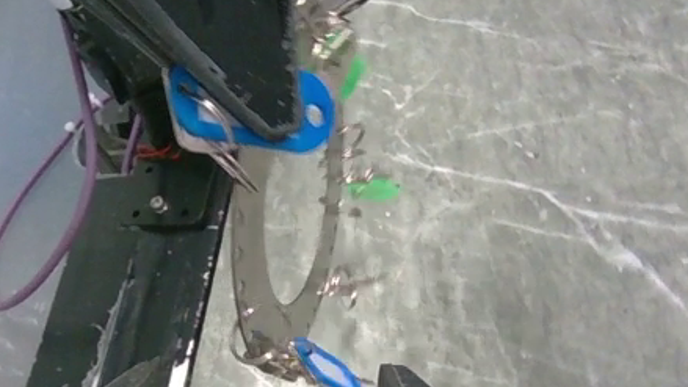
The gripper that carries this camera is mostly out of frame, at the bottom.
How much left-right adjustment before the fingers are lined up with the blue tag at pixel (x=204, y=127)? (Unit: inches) left: 0.7
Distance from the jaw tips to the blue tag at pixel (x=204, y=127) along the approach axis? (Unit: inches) 2.3
